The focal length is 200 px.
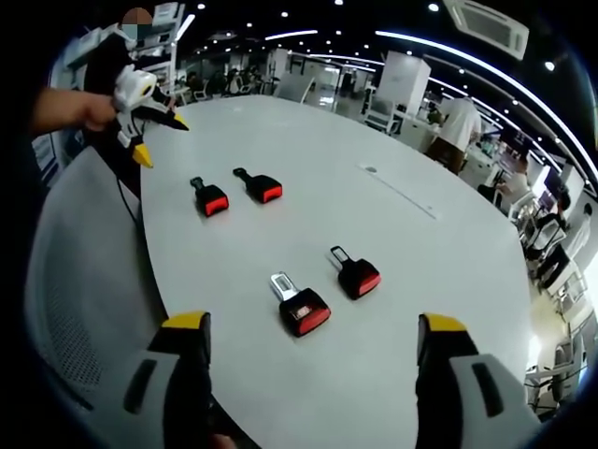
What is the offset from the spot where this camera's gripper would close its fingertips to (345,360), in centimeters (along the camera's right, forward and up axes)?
(4.3, 6.8, -9.4)

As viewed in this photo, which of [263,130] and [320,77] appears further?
[320,77]

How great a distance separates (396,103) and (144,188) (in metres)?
3.33

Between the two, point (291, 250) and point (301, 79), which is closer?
point (291, 250)

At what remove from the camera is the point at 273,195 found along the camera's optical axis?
1.235ft

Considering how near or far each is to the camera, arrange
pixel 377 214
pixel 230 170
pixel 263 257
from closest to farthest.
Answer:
pixel 263 257, pixel 377 214, pixel 230 170

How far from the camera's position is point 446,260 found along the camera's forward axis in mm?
337

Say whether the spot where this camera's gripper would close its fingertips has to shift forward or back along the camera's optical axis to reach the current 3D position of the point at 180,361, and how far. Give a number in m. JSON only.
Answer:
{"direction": "back", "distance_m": 0.067}

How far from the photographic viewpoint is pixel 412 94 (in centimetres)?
344.8

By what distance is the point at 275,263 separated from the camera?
11.10 inches

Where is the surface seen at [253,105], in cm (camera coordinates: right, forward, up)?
(-35.2, 112.1, 84.2)

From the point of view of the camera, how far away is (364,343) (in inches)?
8.31

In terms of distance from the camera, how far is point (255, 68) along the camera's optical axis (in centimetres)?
401.1

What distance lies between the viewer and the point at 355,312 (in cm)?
24.2

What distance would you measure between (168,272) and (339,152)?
23.73 inches

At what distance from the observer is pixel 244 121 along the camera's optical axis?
0.79 meters

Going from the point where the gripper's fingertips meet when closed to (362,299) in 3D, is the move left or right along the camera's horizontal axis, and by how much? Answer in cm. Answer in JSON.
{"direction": "right", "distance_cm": 7.5}

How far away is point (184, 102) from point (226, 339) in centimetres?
492.7

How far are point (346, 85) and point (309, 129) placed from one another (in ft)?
16.86

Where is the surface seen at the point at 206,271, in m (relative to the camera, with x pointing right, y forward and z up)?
(-0.140, 0.251, -0.060)

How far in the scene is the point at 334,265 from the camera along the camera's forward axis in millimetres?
295

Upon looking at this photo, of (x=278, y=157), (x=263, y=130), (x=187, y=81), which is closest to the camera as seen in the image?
(x=278, y=157)

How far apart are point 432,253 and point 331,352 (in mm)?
289

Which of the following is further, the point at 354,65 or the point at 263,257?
the point at 354,65

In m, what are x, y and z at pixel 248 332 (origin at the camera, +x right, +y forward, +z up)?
(-0.068, 0.204, -0.122)

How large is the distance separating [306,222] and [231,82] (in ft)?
18.60

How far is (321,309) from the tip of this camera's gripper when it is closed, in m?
0.10
